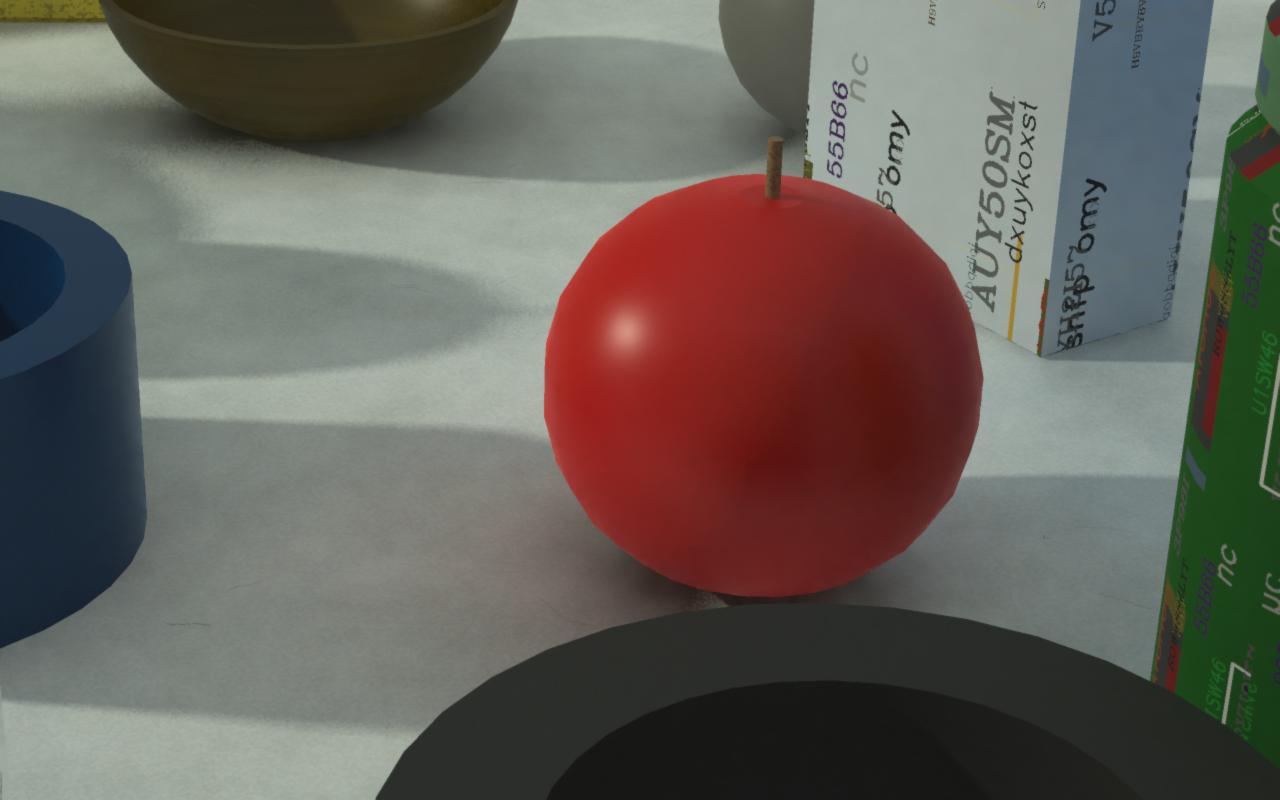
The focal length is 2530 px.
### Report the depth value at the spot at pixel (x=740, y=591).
The spot at pixel (x=740, y=591) has a depth from the camera of 42.5 centimetres.

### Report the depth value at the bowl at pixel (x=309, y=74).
The bowl at pixel (x=309, y=74) has a depth from the camera of 59.9 centimetres.

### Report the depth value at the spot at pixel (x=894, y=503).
The spot at pixel (x=894, y=503) has a depth from the camera of 41.3 centimetres.

